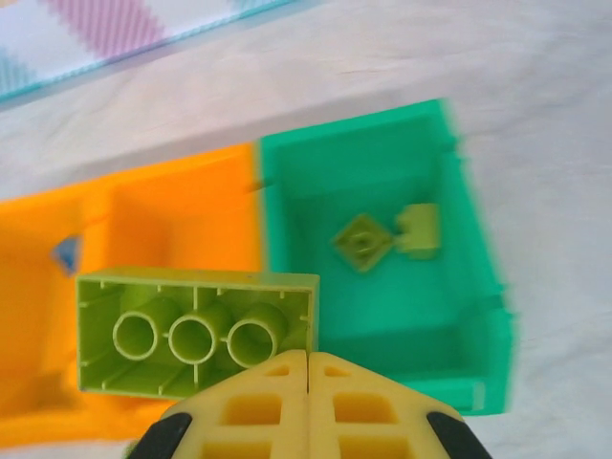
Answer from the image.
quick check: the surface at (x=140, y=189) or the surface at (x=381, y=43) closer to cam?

the surface at (x=140, y=189)

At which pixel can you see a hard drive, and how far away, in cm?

hard drive not visible

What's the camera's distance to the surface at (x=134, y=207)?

28.6 centimetres

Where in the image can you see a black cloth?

black cloth not found

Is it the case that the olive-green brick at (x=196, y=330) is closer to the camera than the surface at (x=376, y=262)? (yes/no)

yes

